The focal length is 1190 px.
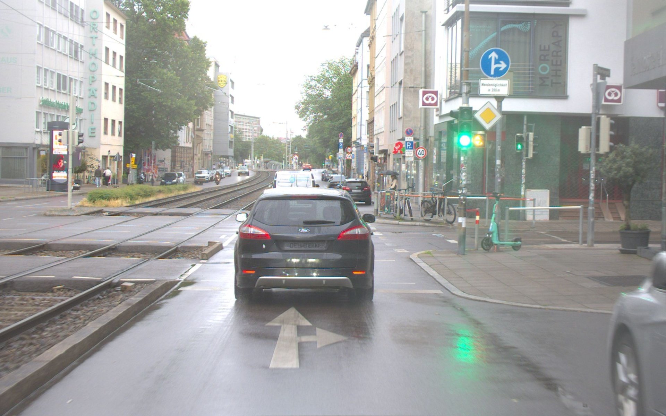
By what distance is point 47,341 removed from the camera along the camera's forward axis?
39.0 feet

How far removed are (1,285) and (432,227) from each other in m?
23.9

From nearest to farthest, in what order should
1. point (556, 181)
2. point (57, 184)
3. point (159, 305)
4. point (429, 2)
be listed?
1. point (159, 305)
2. point (556, 181)
3. point (429, 2)
4. point (57, 184)

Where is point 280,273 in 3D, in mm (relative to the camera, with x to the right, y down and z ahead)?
(-596, 831, 14197)

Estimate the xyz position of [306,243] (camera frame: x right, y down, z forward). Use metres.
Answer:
(-0.29, 0.47, 14.18)

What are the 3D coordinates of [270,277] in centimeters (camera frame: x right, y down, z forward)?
(-71, 87, 1414)

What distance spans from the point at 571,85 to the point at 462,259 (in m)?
19.9

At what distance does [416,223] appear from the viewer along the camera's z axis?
137 ft

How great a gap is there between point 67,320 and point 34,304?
2442mm

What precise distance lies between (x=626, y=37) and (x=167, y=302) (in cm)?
2925

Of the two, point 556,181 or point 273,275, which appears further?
point 556,181

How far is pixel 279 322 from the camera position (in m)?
14.0

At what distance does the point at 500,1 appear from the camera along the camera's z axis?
1618 inches

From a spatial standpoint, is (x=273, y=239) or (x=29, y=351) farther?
(x=273, y=239)

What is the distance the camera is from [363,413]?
7.89 meters

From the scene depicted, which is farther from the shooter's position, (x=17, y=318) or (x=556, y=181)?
(x=556, y=181)

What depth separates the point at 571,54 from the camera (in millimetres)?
41337

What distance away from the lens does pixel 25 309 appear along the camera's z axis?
15.7m

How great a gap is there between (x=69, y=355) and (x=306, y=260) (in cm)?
491

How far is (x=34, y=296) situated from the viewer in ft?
55.0

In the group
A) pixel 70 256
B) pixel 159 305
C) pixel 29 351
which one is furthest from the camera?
pixel 70 256

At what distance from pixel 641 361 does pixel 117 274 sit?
13.1 m

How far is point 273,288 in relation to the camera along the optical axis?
14.2 m
